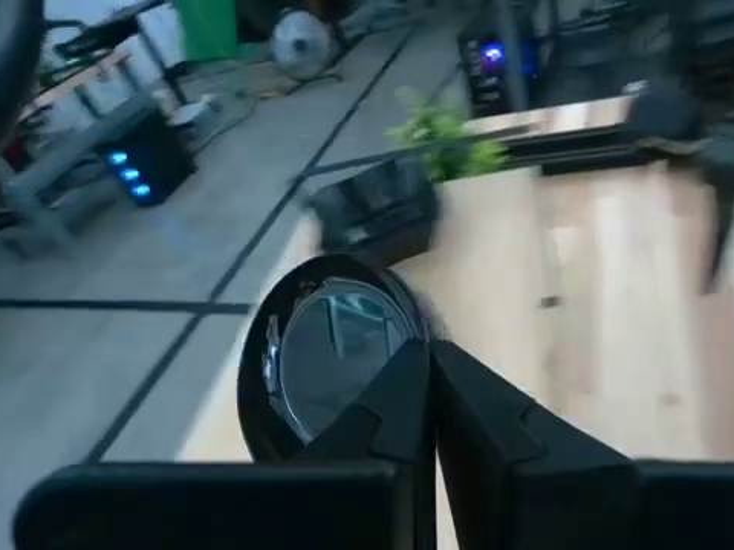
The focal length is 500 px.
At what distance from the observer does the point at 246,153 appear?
11.991 ft

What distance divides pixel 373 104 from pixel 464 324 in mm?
3377

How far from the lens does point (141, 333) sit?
2348mm

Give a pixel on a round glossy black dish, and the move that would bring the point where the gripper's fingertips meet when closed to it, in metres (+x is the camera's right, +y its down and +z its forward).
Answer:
(329,359), offset (-0.023, 0.001, 0.012)

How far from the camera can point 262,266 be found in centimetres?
241.4

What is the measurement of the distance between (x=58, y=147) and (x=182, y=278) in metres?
1.598

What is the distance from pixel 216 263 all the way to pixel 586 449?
267.7 cm

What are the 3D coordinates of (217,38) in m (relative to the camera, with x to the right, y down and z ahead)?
(-1.409, -2.239, 4.737)

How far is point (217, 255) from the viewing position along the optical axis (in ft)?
8.727

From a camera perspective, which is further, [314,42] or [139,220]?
[314,42]

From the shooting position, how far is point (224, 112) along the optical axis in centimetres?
442.7

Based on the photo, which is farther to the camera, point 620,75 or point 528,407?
point 620,75

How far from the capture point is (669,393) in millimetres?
358

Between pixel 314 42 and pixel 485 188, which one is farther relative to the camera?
pixel 314 42

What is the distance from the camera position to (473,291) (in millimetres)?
297

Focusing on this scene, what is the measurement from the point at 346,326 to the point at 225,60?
5.365 m

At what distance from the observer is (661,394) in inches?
14.14

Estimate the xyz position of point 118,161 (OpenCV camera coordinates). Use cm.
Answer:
(-168.0, -77.2, 340.5)
